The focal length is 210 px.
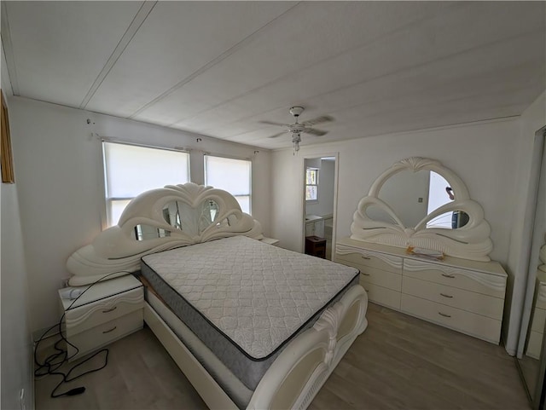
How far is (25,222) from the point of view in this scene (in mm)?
2070

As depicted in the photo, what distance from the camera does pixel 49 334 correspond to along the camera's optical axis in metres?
2.20

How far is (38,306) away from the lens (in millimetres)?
2170

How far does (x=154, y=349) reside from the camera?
202cm

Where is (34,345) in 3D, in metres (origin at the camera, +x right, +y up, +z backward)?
(-2.35, -1.39, -2.04)

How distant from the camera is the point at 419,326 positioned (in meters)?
2.41

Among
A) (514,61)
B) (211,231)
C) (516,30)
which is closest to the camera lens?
(516,30)

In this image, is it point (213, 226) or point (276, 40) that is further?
point (213, 226)

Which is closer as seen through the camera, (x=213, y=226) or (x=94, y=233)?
(x=94, y=233)

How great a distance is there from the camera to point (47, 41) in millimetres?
1162

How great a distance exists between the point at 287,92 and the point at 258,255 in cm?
185

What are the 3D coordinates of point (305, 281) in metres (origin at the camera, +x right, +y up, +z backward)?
(0.31, -0.72, -1.93)

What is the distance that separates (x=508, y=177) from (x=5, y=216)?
4395 mm

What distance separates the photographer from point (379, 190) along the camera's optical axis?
320 cm

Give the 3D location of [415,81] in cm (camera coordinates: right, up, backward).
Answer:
(106, 92, -154)

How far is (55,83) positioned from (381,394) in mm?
3616

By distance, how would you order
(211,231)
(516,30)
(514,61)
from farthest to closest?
1. (211,231)
2. (514,61)
3. (516,30)

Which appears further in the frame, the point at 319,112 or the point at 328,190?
the point at 328,190

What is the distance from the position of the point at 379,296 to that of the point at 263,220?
268cm

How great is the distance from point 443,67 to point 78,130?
3.43 meters

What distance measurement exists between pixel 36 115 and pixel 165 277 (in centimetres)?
208

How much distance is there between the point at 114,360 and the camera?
190 centimetres

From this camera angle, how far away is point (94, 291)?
209 centimetres
